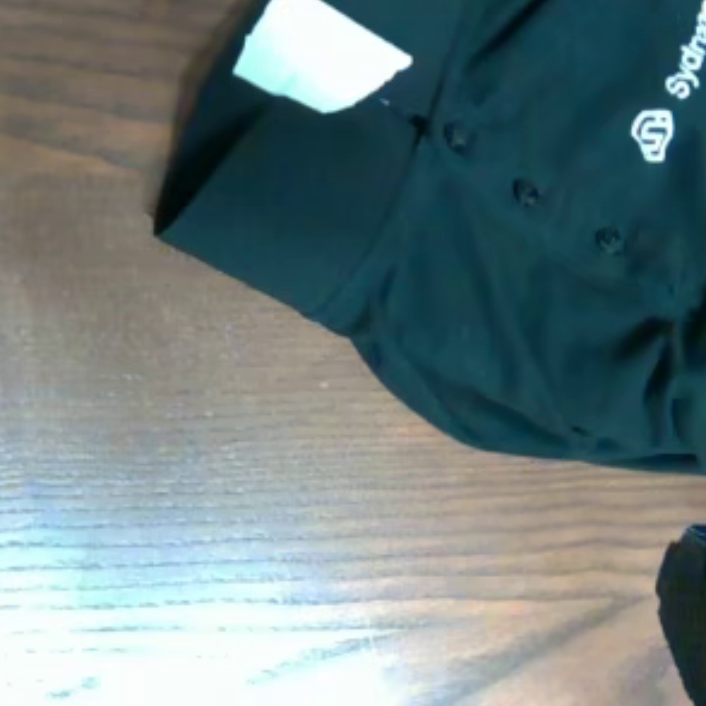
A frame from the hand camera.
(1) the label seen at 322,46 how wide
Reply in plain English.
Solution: Best guess: 53 mm.
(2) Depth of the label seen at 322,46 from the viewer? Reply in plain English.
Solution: About 312 mm.
